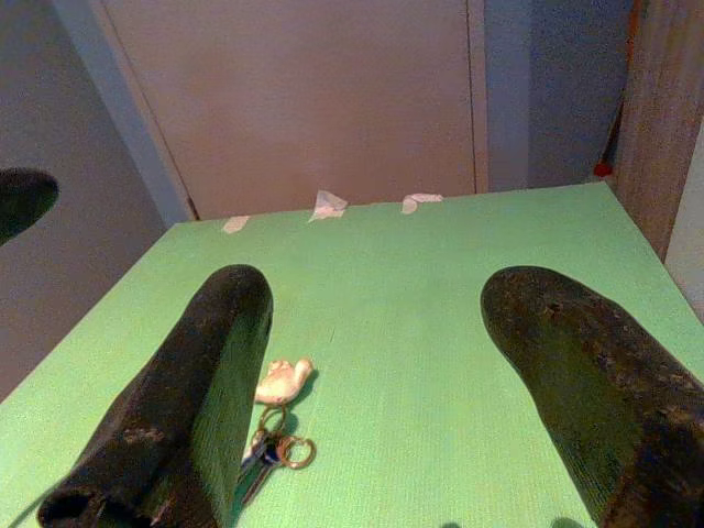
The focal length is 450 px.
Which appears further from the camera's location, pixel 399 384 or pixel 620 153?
pixel 620 153

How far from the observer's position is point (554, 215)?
0.49 m

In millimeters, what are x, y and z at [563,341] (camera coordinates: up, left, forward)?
(-13, -35, 74)

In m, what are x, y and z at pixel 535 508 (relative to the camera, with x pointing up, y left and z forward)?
(-0.131, -0.097, 0.235)

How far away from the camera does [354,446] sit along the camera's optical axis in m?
0.29

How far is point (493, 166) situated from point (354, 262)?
2.385 ft

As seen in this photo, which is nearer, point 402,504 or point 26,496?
point 402,504

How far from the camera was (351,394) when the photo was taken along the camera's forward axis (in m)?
0.33

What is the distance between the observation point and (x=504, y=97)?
3.305ft

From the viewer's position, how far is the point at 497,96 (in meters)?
1.01

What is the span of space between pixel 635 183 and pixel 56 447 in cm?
83.9

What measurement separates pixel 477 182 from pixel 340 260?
0.72 meters

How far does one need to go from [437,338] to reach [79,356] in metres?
0.36

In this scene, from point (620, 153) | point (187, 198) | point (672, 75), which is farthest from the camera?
point (187, 198)

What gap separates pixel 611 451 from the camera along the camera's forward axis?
0.217 feet

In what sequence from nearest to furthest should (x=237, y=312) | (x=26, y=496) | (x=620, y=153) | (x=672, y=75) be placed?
(x=237, y=312) < (x=26, y=496) < (x=672, y=75) < (x=620, y=153)

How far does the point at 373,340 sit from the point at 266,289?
0.934 ft

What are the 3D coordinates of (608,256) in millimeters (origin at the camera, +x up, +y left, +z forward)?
(3, -235, 407)

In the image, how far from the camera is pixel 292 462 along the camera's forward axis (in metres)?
0.29

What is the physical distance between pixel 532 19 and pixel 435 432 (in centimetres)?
93.4

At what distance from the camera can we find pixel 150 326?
1.576 feet

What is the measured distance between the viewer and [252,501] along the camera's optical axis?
276 millimetres

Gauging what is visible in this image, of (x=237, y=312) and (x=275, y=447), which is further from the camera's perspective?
(x=275, y=447)
